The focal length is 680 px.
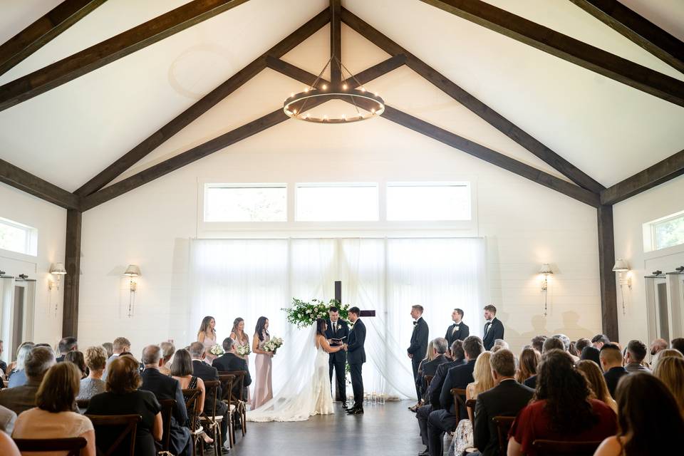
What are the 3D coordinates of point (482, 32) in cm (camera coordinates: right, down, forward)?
(189, -264, 923)

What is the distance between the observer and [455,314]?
1052 centimetres

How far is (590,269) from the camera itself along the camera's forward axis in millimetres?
11625

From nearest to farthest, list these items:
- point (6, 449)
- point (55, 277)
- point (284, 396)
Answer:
point (6, 449) → point (284, 396) → point (55, 277)

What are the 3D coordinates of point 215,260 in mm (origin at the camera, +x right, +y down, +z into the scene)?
(-2155, 553, 11664)

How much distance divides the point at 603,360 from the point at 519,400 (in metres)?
1.48

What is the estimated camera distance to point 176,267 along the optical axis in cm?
1172

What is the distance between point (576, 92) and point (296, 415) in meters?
5.64

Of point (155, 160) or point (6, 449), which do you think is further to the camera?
point (155, 160)

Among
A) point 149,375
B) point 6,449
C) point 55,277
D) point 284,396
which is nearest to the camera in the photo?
point 6,449

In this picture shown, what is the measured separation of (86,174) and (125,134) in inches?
44.2

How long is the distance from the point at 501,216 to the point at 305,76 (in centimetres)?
412

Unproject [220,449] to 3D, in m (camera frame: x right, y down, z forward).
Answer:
(-1.14, 2.07, 6.42)

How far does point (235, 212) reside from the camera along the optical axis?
1200 centimetres

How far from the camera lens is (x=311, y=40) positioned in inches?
436

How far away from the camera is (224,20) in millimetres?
9453

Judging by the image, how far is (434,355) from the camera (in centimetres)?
759

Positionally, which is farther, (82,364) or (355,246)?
(355,246)

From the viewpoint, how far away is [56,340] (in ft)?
36.9

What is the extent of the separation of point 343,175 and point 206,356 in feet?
13.6

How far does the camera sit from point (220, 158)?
39.5 feet

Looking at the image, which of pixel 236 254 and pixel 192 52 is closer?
pixel 192 52

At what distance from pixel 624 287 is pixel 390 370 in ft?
13.1
